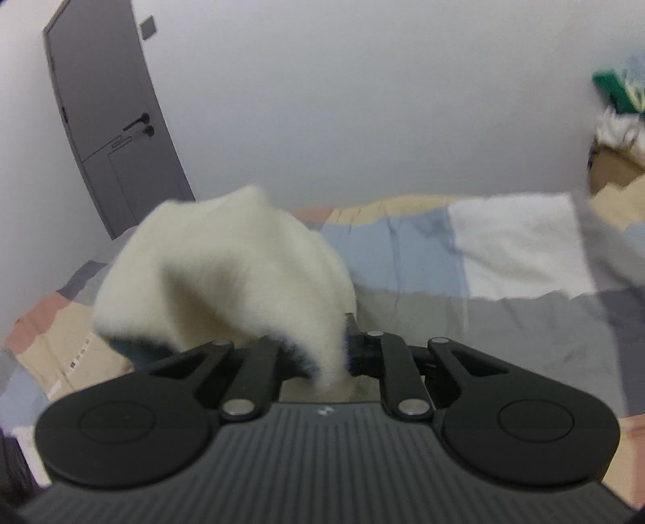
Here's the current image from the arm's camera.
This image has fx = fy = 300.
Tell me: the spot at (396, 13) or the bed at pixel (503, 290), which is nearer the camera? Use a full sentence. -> Of the two, the spot at (396, 13) and the bed at pixel (503, 290), the one nearest the camera is the bed at pixel (503, 290).
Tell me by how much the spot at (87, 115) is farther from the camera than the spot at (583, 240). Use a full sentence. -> The additional distance from the camera to the spot at (87, 115), beyond the spot at (583, 240), is 91.9cm.
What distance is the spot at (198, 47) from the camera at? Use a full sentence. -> From where the picture was taken, the spot at (198, 47) is about 92.7cm away.
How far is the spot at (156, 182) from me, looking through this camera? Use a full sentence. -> The camera is separated from the spot at (156, 182) by 134.3cm.
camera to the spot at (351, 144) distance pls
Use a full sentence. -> The spot at (351, 144) has a depth from the camera of 102.8cm.
